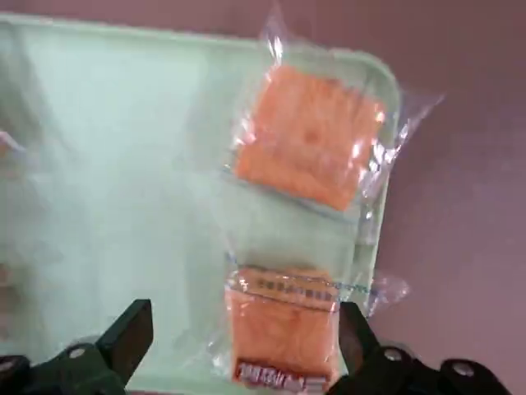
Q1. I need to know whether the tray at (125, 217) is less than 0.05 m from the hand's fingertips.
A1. no

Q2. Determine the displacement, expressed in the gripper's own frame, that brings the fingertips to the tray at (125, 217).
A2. 0.097 m left, 0.028 m up, 0.085 m forward

